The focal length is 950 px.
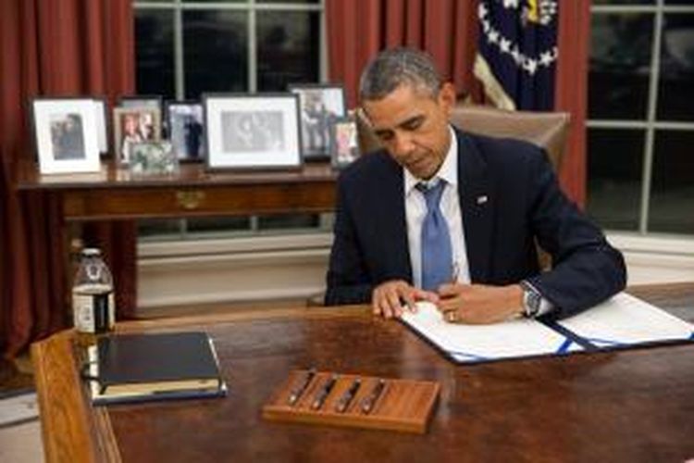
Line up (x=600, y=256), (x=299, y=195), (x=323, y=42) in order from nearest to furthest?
(x=600, y=256) → (x=299, y=195) → (x=323, y=42)

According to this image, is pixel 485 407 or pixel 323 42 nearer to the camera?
pixel 485 407

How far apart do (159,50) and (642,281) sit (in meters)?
2.31

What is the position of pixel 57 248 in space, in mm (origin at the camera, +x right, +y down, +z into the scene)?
(-1105, 65, 3650)

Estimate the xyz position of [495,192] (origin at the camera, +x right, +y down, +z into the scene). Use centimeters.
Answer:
(34, -9, 221)

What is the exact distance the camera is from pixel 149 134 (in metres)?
3.50

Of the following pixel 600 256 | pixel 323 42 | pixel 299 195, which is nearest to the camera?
pixel 600 256

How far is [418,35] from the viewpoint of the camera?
389 centimetres

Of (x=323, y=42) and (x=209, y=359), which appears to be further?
(x=323, y=42)

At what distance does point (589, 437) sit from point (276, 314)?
2.53 ft

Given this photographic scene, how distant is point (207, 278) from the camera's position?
4.11 m

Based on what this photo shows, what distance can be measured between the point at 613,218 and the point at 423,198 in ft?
8.19

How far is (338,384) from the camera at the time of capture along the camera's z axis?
1458 mm

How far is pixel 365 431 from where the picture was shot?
51.8 inches

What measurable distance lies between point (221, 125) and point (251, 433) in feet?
7.52

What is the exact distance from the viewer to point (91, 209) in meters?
3.21

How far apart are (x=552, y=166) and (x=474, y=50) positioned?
1.55 m

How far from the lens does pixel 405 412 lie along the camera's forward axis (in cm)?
134

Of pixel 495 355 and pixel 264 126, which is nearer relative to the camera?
pixel 495 355

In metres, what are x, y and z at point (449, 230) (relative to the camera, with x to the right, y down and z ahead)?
(0.24, 0.00, 2.21)

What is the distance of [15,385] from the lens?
3.50 m

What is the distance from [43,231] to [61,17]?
808 millimetres

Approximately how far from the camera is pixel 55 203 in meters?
3.59
